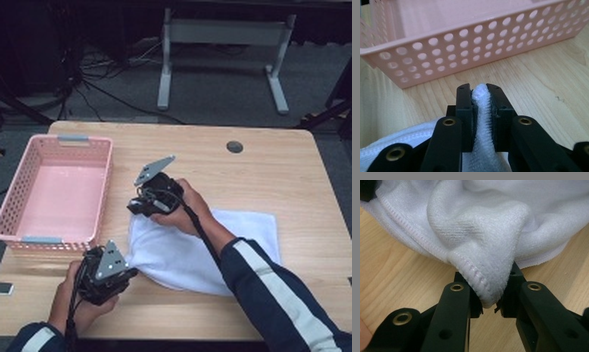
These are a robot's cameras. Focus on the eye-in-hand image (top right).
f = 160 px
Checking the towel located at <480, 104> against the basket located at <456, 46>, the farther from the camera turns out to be the basket.
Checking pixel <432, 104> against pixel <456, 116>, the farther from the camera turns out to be pixel <432, 104>.
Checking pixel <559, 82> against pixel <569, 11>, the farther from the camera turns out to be pixel <559, 82>.
